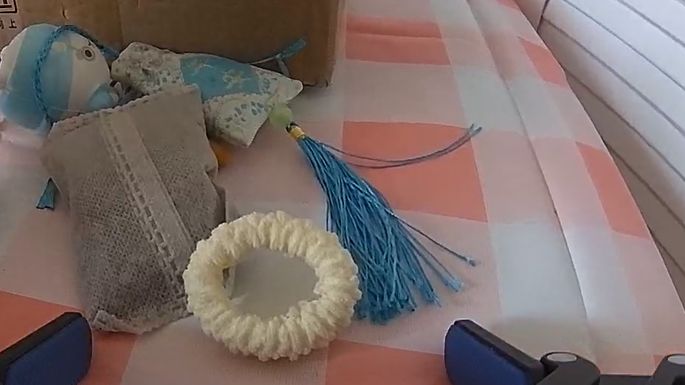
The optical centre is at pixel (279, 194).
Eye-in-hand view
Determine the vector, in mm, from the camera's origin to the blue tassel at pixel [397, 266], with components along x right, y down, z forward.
40, 22, 167
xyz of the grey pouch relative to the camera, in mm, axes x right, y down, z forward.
-43, -8, 175
